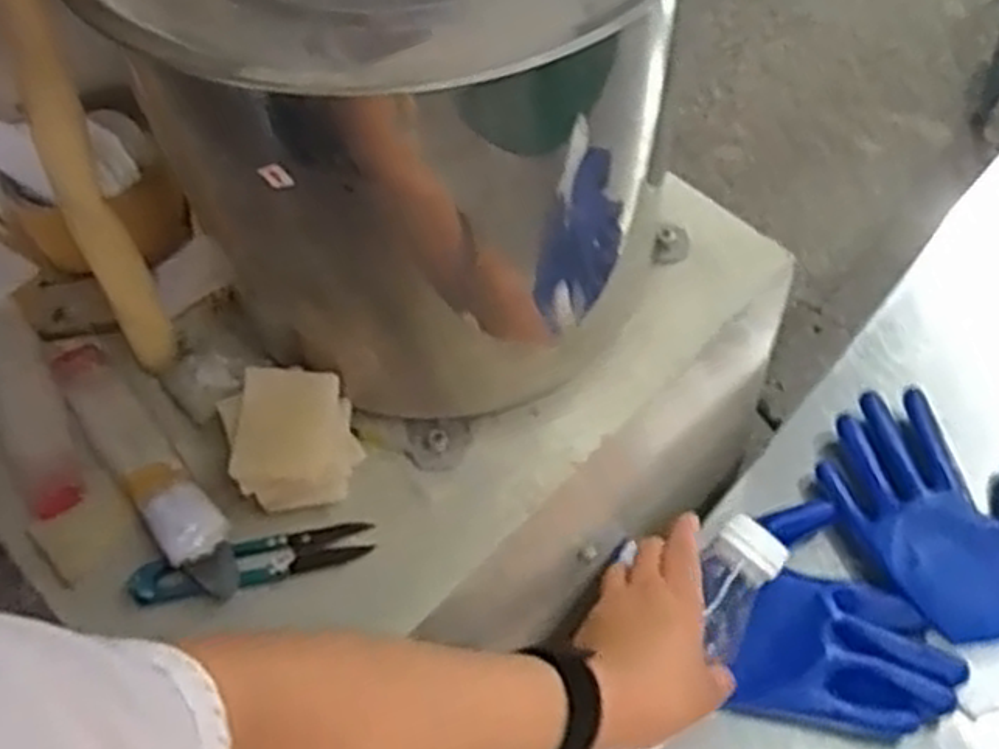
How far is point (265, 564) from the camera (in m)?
0.491
